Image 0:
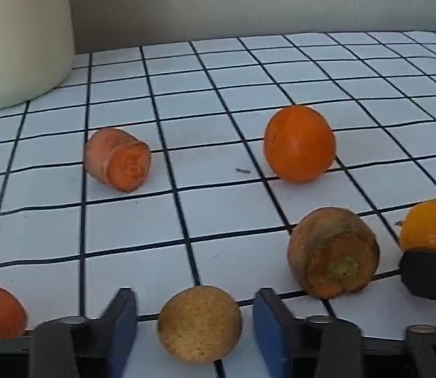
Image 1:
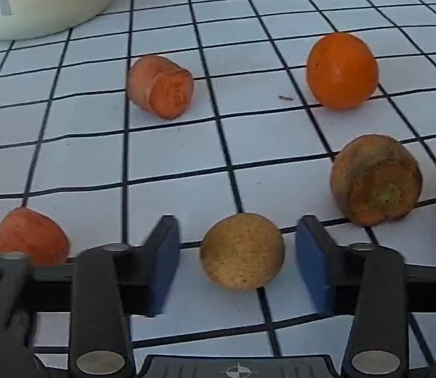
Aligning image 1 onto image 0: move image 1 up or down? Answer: down
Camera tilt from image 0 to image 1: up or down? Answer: down
